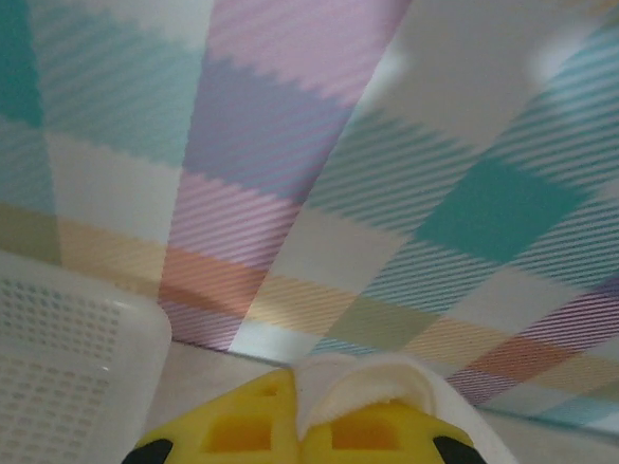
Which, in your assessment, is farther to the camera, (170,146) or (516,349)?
(516,349)

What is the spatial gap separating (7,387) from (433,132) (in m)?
0.42

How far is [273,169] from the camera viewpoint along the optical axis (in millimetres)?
274

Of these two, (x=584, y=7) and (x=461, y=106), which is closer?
(x=584, y=7)

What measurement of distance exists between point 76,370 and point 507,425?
528 millimetres

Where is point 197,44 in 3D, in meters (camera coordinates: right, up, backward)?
(-0.058, 0.097, -0.213)

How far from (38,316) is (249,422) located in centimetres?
38.1

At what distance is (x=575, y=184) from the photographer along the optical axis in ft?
0.89

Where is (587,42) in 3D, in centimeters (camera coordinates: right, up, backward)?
(13.5, 9.2, -20.5)

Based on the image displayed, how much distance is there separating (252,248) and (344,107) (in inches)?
5.76

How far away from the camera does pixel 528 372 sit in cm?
48.3

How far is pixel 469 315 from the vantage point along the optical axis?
0.40 metres

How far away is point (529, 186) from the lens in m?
0.28

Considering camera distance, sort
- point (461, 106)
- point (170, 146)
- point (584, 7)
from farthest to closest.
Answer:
point (170, 146) → point (461, 106) → point (584, 7)

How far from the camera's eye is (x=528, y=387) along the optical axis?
1.686 feet

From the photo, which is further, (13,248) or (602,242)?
(13,248)

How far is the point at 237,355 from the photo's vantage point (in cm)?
47.6

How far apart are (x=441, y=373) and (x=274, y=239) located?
299mm

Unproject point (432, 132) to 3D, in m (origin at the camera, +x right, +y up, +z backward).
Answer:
(0.072, 0.059, -0.247)

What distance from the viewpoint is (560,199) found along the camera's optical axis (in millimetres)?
283

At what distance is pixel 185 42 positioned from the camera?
21.2cm

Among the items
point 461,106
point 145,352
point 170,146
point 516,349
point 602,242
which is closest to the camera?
point 461,106

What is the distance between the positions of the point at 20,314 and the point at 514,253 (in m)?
0.43
